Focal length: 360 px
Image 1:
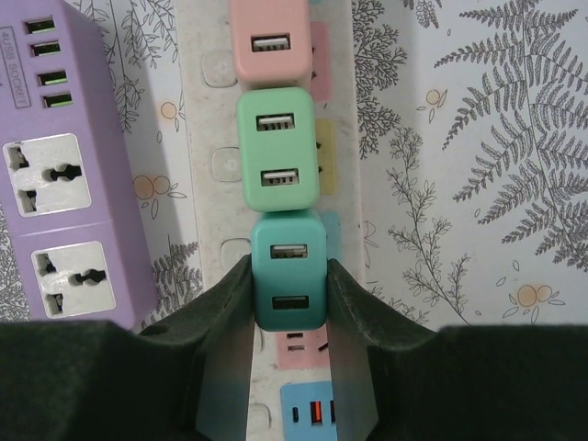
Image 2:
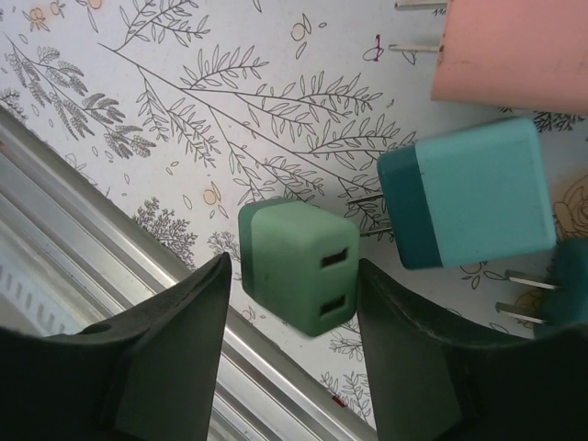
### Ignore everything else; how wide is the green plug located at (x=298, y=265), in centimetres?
Approximately 4.5 centimetres

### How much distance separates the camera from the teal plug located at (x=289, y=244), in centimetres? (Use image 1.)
Approximately 12.1 centimetres

